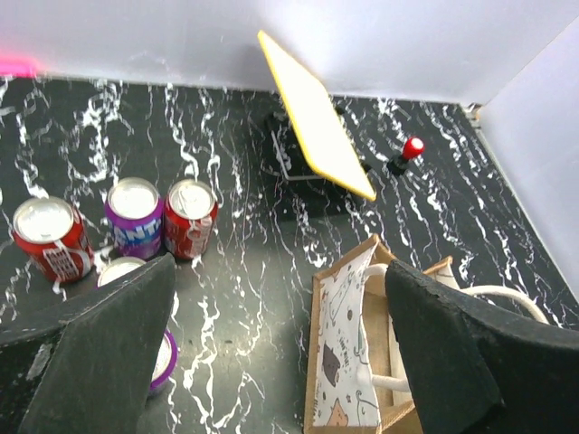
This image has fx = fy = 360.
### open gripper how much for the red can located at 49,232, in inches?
2.6 in

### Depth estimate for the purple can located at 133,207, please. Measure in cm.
39.8 cm

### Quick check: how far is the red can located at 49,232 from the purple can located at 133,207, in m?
0.085 m

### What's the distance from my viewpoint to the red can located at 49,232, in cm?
35.9 cm

